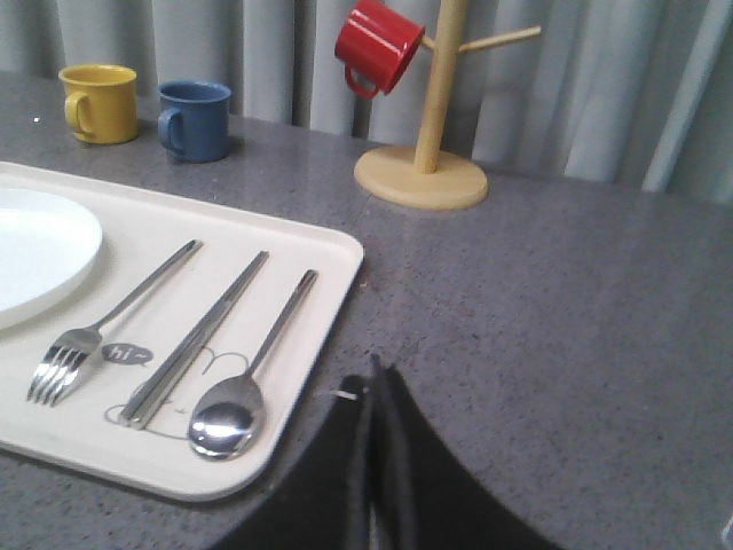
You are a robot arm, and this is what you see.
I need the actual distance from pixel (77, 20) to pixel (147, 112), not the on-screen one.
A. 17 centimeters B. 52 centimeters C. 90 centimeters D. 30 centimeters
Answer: A.
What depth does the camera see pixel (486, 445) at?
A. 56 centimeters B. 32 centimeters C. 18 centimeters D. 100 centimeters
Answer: B.
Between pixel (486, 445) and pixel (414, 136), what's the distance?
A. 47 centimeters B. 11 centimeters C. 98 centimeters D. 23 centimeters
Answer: A.
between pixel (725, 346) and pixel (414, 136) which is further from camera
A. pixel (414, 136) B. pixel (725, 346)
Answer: A.
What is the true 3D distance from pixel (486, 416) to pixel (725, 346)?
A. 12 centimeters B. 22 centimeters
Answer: B.
